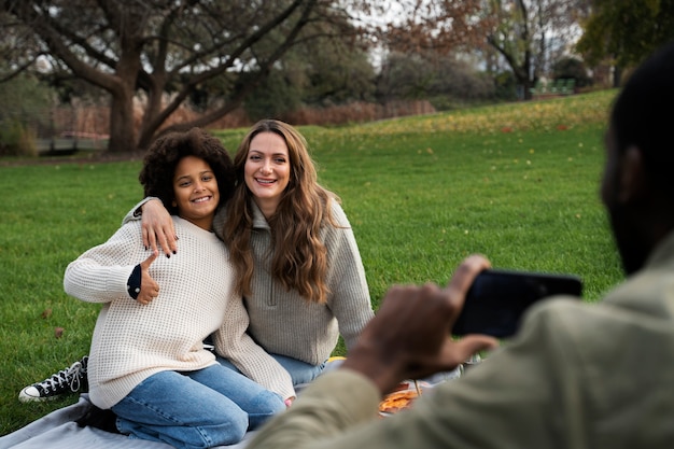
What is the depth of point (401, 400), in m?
4.059
